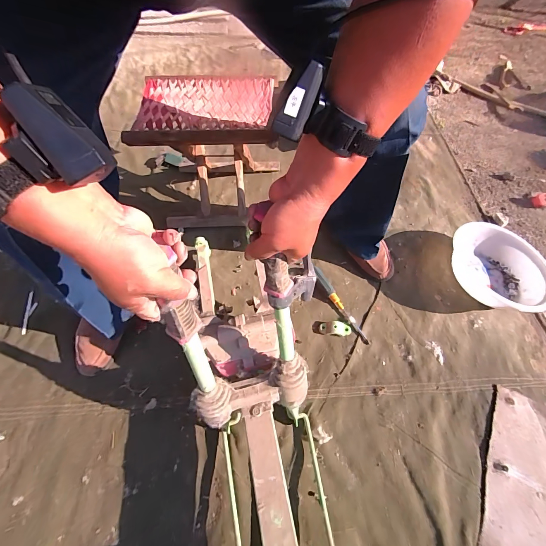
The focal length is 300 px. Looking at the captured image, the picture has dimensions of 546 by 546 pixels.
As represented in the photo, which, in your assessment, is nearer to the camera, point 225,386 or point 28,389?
point 225,386

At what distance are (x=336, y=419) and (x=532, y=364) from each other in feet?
1.51

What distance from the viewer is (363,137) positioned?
0.28 metres

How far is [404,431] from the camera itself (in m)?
0.59

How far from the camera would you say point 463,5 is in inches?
8.14

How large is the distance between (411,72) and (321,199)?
0.14 metres

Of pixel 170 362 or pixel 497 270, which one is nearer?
pixel 170 362

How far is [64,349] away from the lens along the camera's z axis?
713 millimetres

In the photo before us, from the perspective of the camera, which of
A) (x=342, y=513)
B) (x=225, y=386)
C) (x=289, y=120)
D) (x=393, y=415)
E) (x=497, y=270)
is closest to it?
(x=289, y=120)

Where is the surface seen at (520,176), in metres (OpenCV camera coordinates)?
(0.904, -0.353, 1.006)

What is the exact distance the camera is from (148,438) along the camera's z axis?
2.008ft

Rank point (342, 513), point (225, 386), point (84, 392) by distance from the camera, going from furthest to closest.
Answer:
point (84, 392) → point (342, 513) → point (225, 386)

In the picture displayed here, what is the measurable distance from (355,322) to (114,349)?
535mm

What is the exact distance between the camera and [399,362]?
0.66m

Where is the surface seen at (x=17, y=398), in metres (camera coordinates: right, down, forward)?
(-0.502, 0.244, 0.666)

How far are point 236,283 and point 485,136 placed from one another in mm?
1178

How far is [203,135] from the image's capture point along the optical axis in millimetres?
643

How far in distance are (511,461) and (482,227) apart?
56.8cm

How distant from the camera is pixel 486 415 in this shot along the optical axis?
587mm

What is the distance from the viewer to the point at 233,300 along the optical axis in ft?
2.48

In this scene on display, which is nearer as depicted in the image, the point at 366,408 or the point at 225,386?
the point at 225,386

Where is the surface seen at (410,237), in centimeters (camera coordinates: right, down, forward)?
(40.4, -10.5, 84.1)

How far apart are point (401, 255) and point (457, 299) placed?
0.17m
